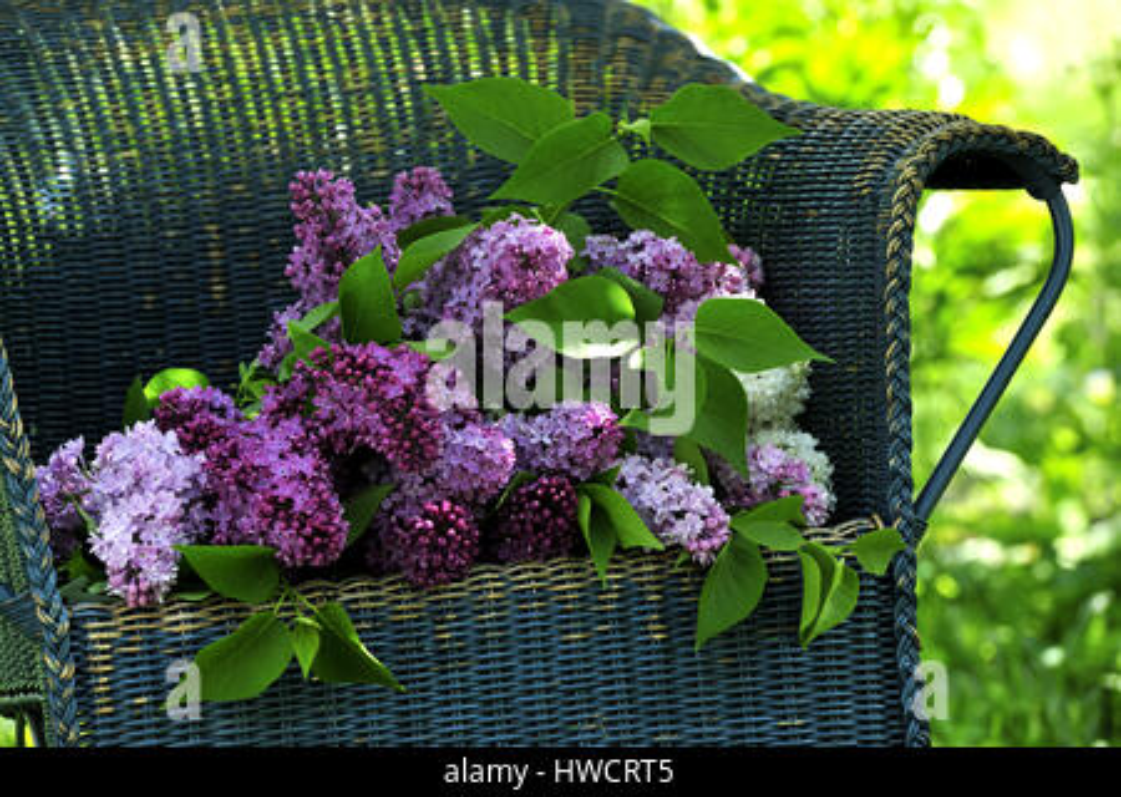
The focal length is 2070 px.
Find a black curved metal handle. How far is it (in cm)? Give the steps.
Location: (1015, 349)
Opposite edges: (925, 524), (1064, 198)
Size in pixels = sqrt((1064 - 925)^2 + (524 - 198)^2) = 354 px
Physical size ≈ 24.0 cm
Depth = focal length * physical size / size in pixels = 2070 * 24.0 / 354 = 140.3 cm
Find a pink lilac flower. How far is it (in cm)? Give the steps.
Location: (362, 404)
Opposite edges: (270, 389), (439, 424)
Size in pixels = sqrt((439 - 270)^2 + (424 - 389)^2) = 173 px
Physical size ≈ 10.0 cm
Depth = focal length * physical size / size in pixels = 2070 * 10.0 / 173 = 119.7 cm
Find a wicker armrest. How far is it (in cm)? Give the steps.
Location: (873, 237)
Opposite edges: (868, 113), (917, 536)
Size in pixels = sqrt((917 - 868)^2 + (536 - 113)^2) = 426 px
Physical size ≈ 29.4 cm
Depth = focal length * physical size / size in pixels = 2070 * 29.4 / 426 = 142.9 cm
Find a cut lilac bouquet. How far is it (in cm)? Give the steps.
Location: (482, 399)
Opposite edges: (56, 541), (766, 310)
Size in pixels = sqrt((766 - 56)^2 + (541 - 310)^2) = 747 px
Physical size ≈ 45.3 cm
Depth = focal length * physical size / size in pixels = 2070 * 45.3 / 747 = 125.5 cm
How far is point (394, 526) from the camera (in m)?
1.22
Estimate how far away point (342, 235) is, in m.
1.35
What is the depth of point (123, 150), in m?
1.57
